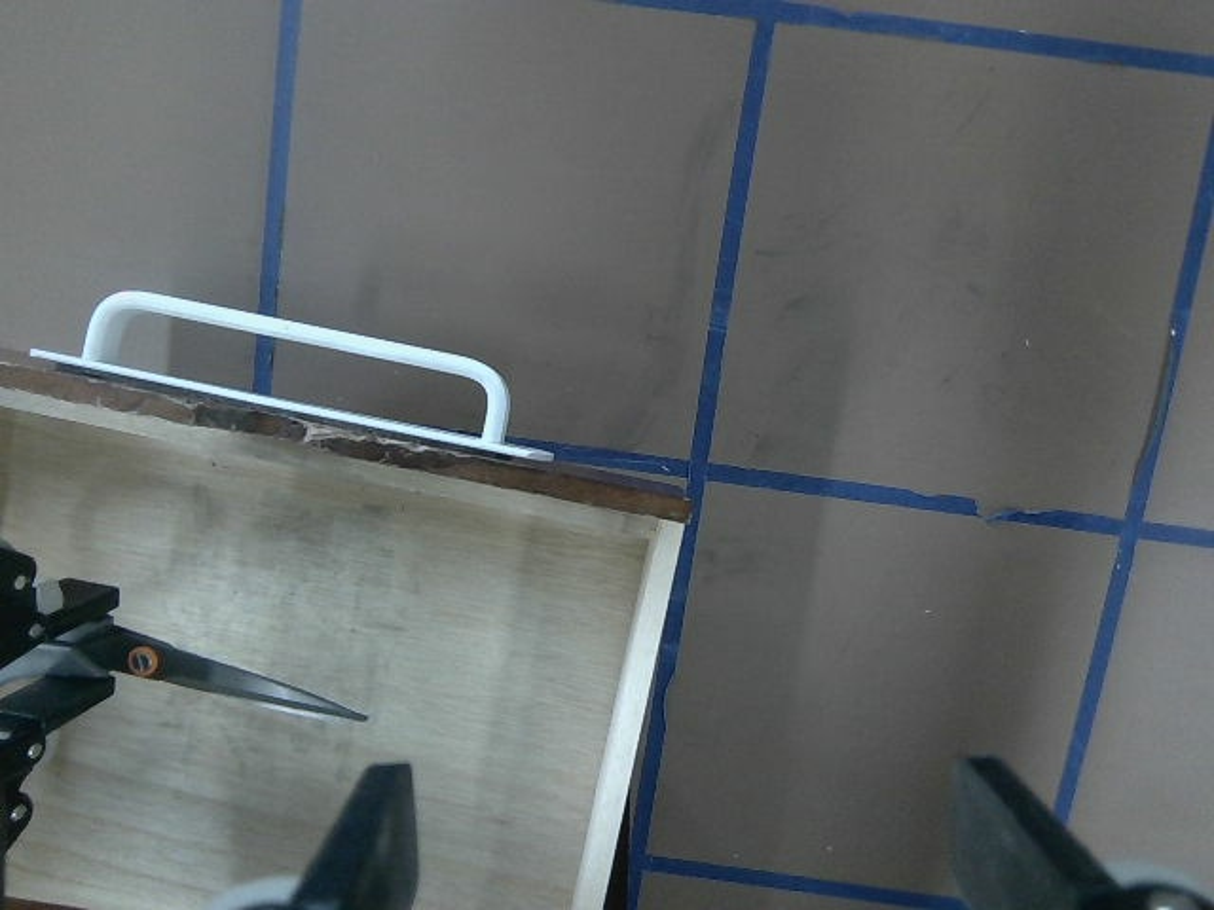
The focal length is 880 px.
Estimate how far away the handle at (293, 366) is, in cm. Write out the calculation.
Actual size ≈ 16.8 cm
Endpoints: (90, 325), (507, 409)
Size in the image = √((507 - 90)² + (409 - 325)²) = 425 px
Distance = focal length × actual size / size in the image = 880 × 16.8 / 425 = 34.8 cm
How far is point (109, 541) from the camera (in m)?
0.379
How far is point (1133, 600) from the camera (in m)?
0.484
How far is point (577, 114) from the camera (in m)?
0.455
